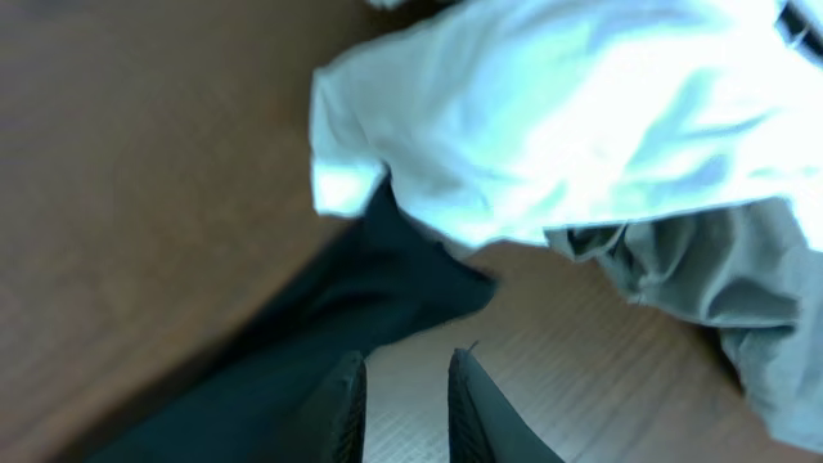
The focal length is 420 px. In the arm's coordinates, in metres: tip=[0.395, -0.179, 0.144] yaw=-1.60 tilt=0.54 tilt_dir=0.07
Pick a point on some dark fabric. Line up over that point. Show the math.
Dark fabric: at (383, 287)
Going straight down, the gripper lands at: (422, 316)
Error right in the image: about -0.023 m
Error up in the image: about 0.016 m
Image right, in the arm's axes = (cos(yaw), sin(yaw)) = (cos(-1.60), sin(-1.60)) = (-0.029, -1.000)
Image up, in the arm's axes = (-sin(yaw), cos(yaw)) = (1.000, -0.029)
Move = error right * image right + error up * image up = -0.023 * (-0.029, -1.000) + 0.016 * (1.000, -0.029) = (0.017, 0.023) m
Goal = tip + move = (0.395, -0.179) + (0.017, 0.023) = (0.412, -0.156) m
Length of the move = sqrt(0.017^2 + 0.023^2) = 0.029 m
Lined up before moving (within 0.02 m)? 0.029 >= 0.02, so no
